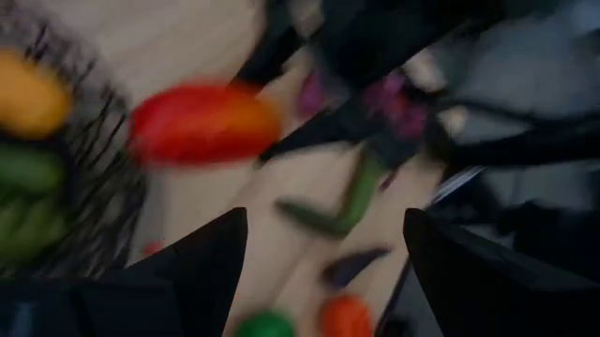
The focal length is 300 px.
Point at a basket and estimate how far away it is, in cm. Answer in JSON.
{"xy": [90, 252], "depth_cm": 28.4}
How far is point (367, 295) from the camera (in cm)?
52.2
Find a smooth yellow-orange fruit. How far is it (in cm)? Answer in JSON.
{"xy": [36, 99], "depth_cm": 25.0}
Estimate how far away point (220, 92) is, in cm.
19.1
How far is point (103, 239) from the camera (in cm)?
26.9
